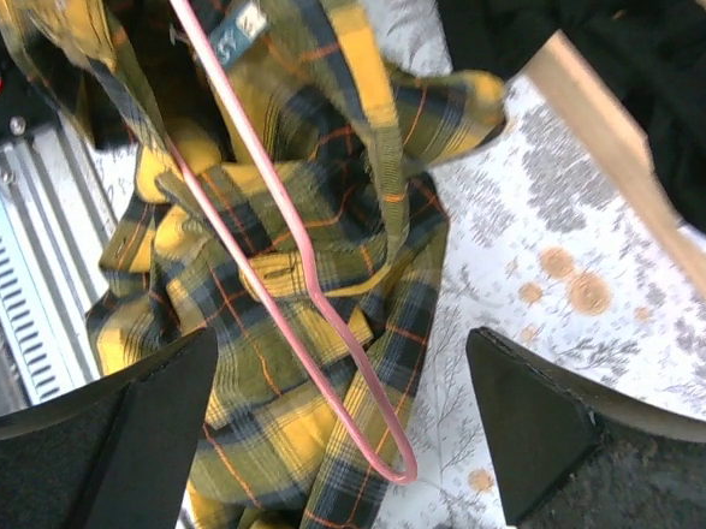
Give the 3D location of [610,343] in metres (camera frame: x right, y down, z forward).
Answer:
(0.236, 0.072, 0.431)

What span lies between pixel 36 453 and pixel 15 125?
19.74 inches

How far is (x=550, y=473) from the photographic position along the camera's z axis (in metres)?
0.086

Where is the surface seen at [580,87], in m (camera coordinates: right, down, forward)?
(0.202, -0.158, 0.422)

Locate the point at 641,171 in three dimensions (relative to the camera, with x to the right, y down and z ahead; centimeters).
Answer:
(25.3, -8.2, 41.5)

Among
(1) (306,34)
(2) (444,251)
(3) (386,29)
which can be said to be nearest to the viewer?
(1) (306,34)

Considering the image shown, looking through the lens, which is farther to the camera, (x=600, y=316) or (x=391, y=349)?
(x=600, y=316)

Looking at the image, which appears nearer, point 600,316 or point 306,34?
point 306,34

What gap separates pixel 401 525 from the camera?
0.399m

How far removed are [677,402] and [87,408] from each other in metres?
0.494

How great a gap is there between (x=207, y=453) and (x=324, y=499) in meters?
0.092

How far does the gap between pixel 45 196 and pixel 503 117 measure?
433mm

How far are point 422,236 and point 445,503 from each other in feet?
0.762

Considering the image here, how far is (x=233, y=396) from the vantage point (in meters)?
0.309

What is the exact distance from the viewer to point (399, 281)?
36.5 centimetres

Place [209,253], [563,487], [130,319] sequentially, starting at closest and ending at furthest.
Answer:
[563,487], [209,253], [130,319]

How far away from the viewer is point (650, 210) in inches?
17.08

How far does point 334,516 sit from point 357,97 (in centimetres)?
25.1

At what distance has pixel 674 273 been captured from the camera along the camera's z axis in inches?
17.49

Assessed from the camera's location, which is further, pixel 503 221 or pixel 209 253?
pixel 503 221

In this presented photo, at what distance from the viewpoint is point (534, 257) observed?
17.48 inches

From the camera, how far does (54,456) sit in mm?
63

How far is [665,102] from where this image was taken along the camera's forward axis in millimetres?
407
